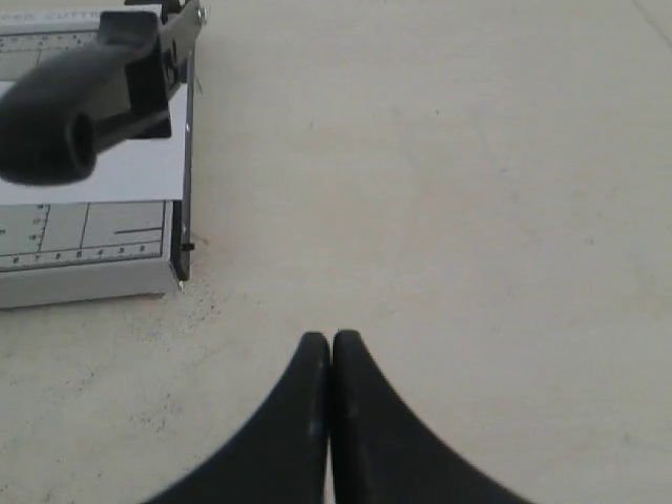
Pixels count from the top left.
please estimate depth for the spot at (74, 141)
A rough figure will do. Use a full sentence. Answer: The distance between the lens and the spot at (74, 141) is 11 cm.
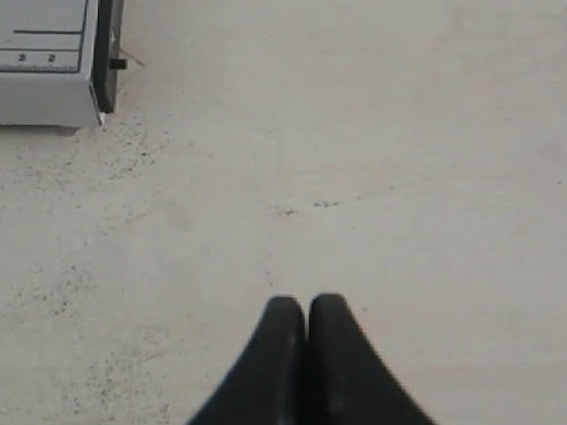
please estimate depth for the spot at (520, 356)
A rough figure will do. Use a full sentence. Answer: The distance between the lens and the spot at (520, 356) is 25 cm.
